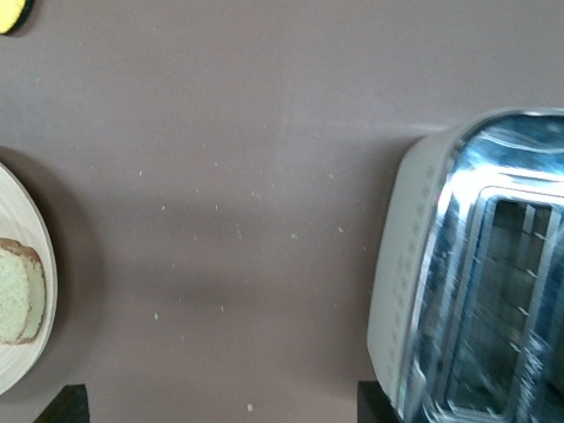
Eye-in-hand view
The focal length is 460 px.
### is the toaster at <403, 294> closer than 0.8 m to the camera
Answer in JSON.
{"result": true}

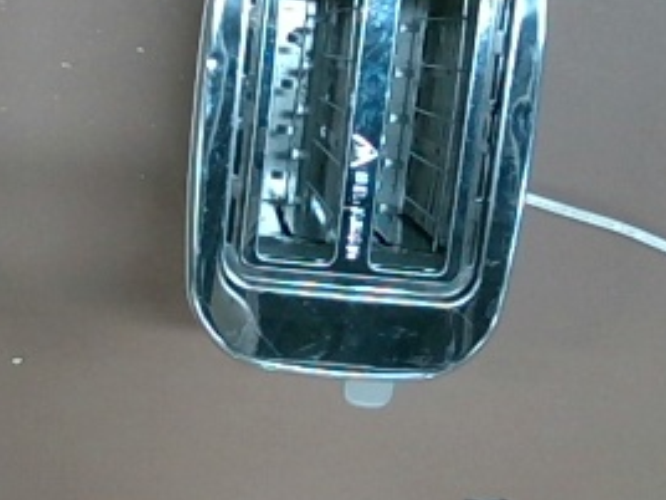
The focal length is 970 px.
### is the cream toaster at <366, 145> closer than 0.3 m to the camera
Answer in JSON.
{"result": false}

